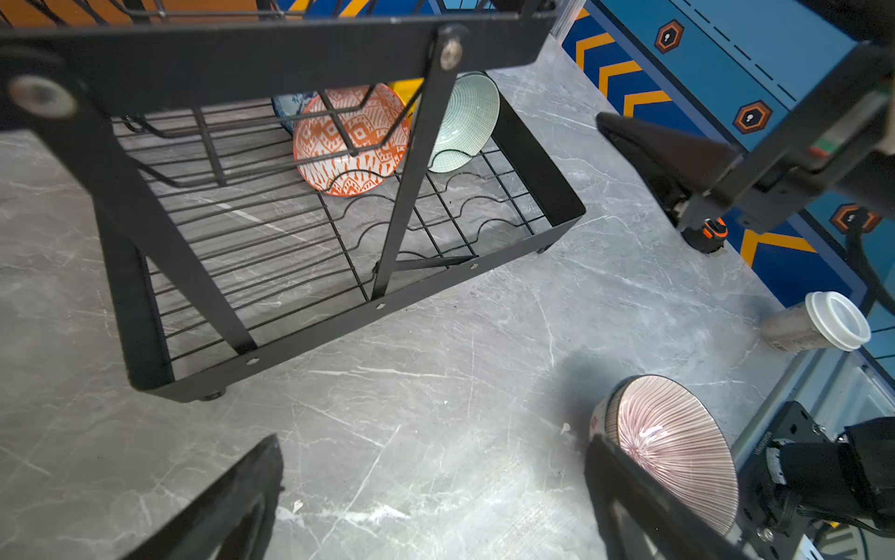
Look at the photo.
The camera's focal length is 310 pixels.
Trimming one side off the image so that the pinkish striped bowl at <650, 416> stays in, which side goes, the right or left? Left
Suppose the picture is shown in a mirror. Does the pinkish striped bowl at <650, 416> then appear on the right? No
